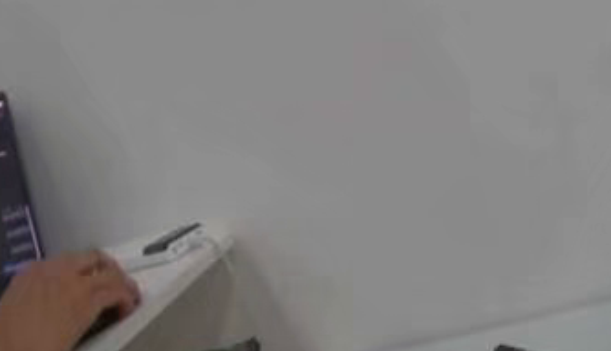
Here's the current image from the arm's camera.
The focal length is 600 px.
Compute the depth of pixel (361, 123) in camera coordinates. Give it in centimeters. Just the number. 69.7
Compute the depth of pixel (591, 291) in camera coordinates. Give it in centimeters. Just the number. 66.5
Compute the depth of pixel (48, 297) in camera coordinates. Give it in centimeters. Just the number. 45.1
Compute the depth of pixel (390, 324) in camera coordinates. Give it in centimeters. Just the number. 73.2
